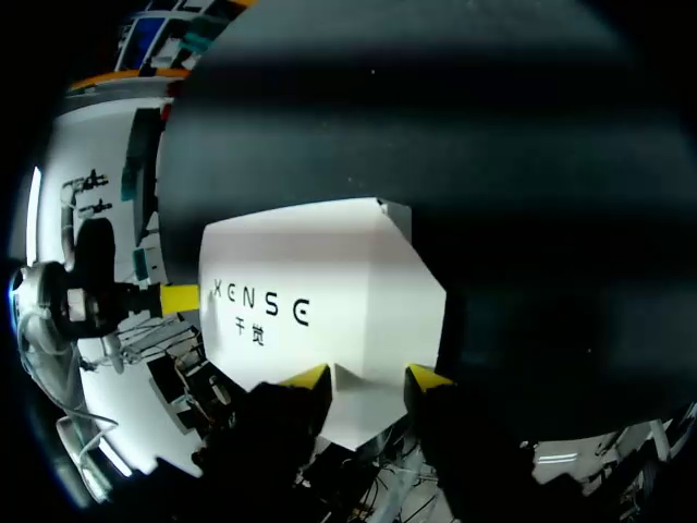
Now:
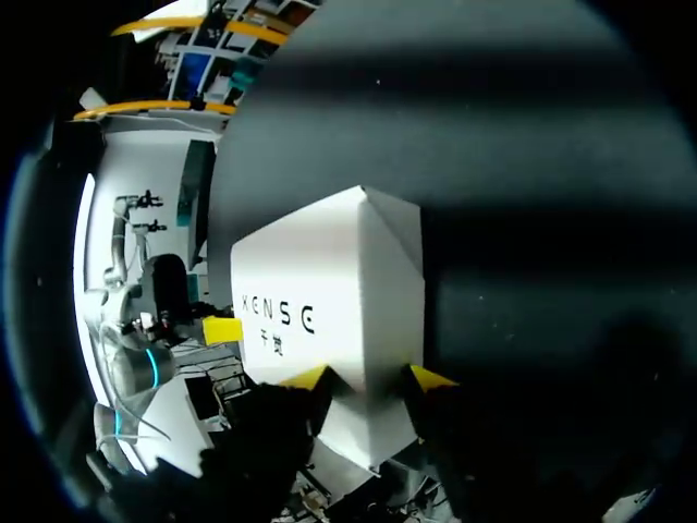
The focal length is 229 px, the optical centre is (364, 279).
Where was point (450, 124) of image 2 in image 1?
[444, 146]
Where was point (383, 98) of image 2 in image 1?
[377, 99]
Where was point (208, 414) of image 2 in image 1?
[175, 395]
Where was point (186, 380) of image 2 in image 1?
[148, 364]
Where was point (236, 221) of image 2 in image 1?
[196, 200]
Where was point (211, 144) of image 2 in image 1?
[157, 110]
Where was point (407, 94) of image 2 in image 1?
[404, 102]
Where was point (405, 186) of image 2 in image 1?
[396, 196]
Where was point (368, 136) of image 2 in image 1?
[359, 137]
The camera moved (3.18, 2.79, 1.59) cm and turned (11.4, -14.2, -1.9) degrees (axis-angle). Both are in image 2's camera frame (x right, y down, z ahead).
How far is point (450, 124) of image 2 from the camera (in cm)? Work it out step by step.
Match in image 1: (444, 146)
Lens distortion: too large to triangulate
Depth by eye ≈ 9.4 cm
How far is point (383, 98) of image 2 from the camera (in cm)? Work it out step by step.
Match in image 1: (377, 99)
Lens distortion: too large to triangulate
Depth by eye ≈ 12.1 cm
